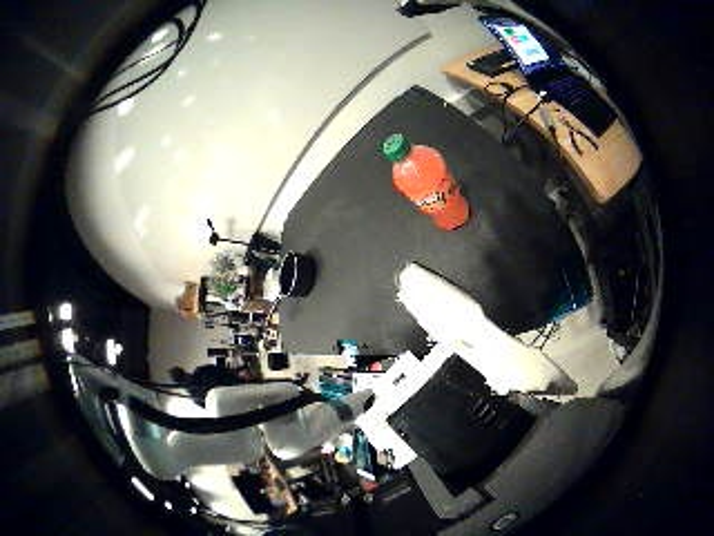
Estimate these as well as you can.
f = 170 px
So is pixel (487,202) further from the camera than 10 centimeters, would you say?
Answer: yes
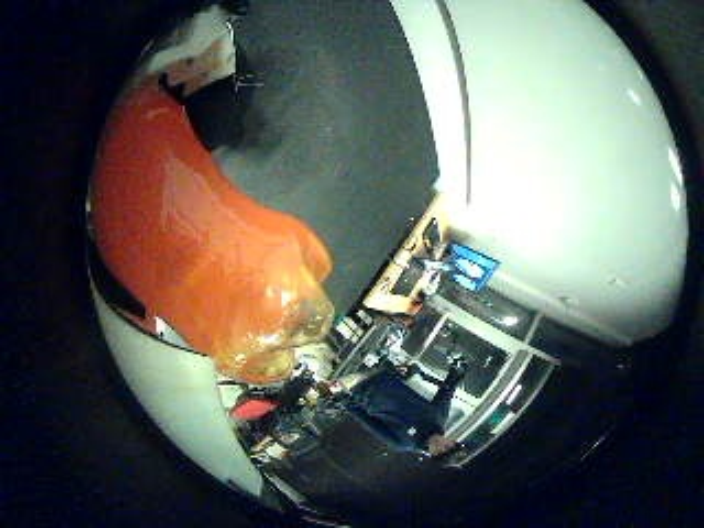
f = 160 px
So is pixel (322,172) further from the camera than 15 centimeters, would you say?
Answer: yes
